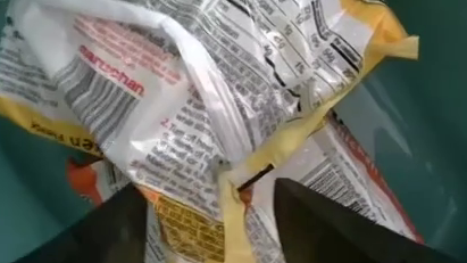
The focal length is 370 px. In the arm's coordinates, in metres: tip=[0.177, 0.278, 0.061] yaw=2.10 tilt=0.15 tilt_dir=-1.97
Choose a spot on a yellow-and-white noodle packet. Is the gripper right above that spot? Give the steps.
Yellow-and-white noodle packet: at (208, 83)
Where the gripper would land: (221, 203)
Offset right in the picture ≈ -0.003 m
Offset up in the picture ≈ 0.036 m
Picture right, in the arm's axes = (cos(yaw), sin(yaw)) = (cos(2.10), sin(2.10)) = (-0.505, 0.863)
Picture up, in the arm's axes = (-sin(yaw), cos(yaw)) = (-0.863, -0.505)
Move = offset right × picture right + offset up × picture up = -0.003 × (-0.505, 0.863) + 0.036 × (-0.863, -0.505) = (-0.030, -0.021) m
New position = tip + move = (0.177, 0.278) + (-0.030, -0.021) = (0.147, 0.257) m
Distance to move = √((-0.030)² + (-0.021)²) = 0.037 m
Lined up (within 0.02 m)? 0.037 ≥ 0.02, so no
